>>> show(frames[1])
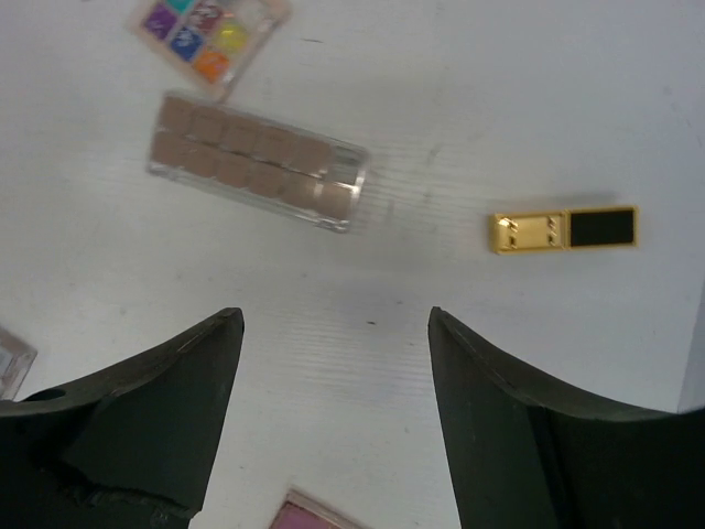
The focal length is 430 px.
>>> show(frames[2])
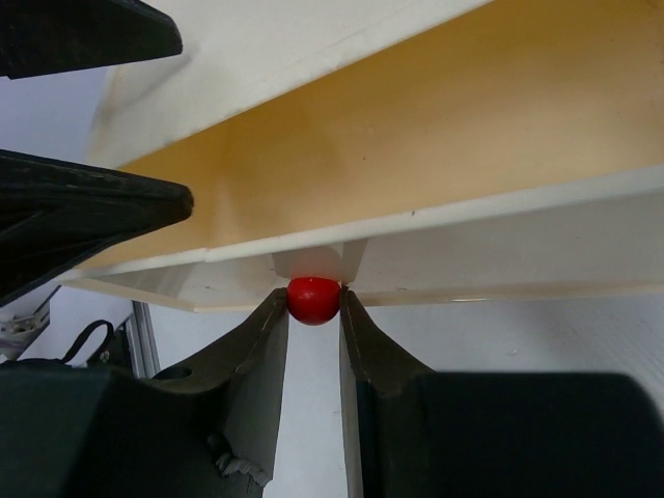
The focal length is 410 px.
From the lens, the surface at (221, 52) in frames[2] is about 5.7 in away.
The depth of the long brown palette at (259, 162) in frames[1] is 10.0 in.
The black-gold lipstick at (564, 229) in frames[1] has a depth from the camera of 9.1 in.
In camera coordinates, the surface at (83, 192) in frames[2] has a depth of 4.1 in.
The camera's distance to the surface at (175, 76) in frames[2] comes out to 6.3 in.
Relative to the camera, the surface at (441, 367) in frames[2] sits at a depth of 12.0 in.
